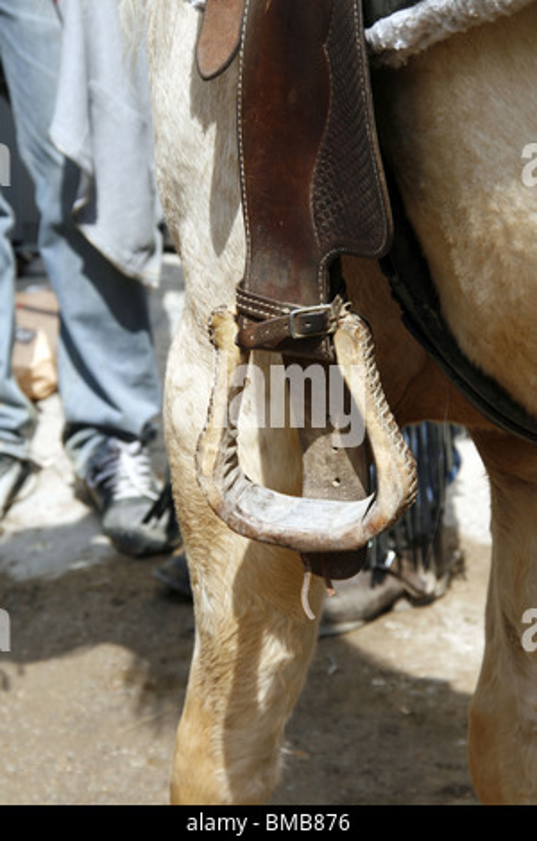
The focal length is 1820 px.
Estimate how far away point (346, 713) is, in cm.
194.4
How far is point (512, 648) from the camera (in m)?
1.496
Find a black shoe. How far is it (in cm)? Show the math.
Position in the image: (131, 500)
Opposite edges: (102, 444), (156, 553)
Apparent size = sqrt((156 - 102)^2 + (553 - 444)^2) = 122 px
Real size ≈ 15.7 cm
Distance from the camera = focal length * real size / apparent size = 1820 * 15.7 / 122 = 234.2 cm
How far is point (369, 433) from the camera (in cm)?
126.0
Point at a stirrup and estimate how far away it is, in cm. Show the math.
Position in the image: (301, 510)
Opposite edges: (212, 330), (383, 528)
Apparent size = sqrt((383 - 212)^2 + (528 - 330)^2) = 262 px
Real size ≈ 18.3 cm
Distance from the camera = focal length * real size / apparent size = 1820 * 18.3 / 262 = 127.1 cm
